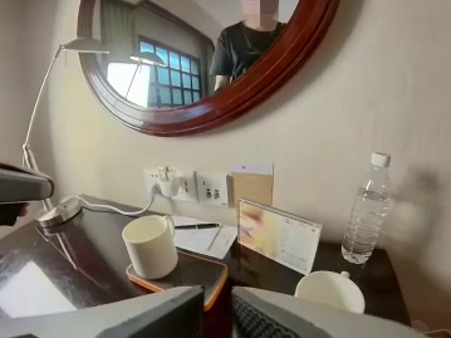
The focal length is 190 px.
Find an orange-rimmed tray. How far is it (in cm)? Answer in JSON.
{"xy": [197, 278], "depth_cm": 31.5}
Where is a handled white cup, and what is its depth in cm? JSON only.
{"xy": [328, 292], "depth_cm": 21.4}
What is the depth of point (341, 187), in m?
0.35
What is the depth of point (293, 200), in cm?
40.6
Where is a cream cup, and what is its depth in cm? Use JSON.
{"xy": [148, 245], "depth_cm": 28.5}
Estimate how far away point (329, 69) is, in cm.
28.7
